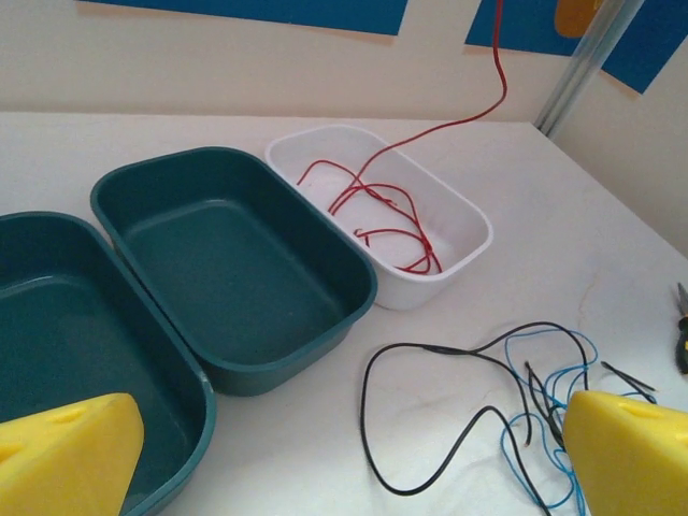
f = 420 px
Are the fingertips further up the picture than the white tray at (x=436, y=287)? No
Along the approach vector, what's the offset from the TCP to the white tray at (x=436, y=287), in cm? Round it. ~28 cm
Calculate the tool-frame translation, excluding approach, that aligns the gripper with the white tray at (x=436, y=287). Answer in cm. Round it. Right: 8 cm; down: 13 cm
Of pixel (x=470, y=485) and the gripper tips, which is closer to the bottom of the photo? Pixel (x=470, y=485)
